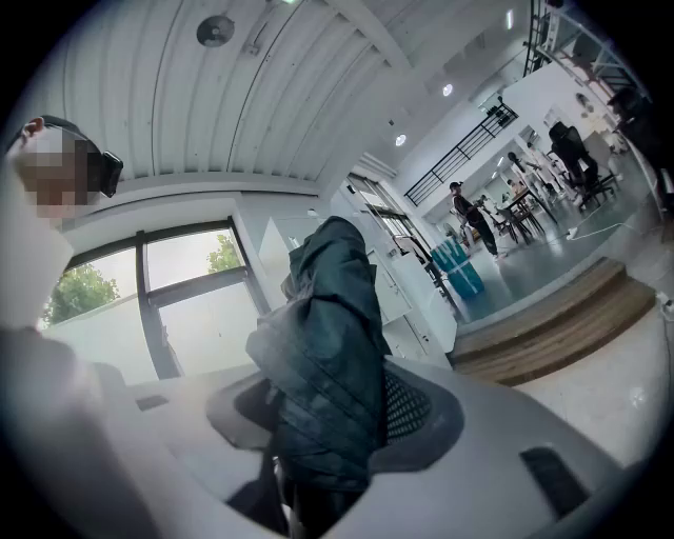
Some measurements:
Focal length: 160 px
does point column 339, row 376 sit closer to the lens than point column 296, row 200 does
Yes
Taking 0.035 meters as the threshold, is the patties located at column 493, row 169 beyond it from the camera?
The camera can't see the patties from here.
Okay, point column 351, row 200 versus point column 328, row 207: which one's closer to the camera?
Point column 328, row 207
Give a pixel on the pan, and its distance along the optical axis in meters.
There isn't a pan in this view.
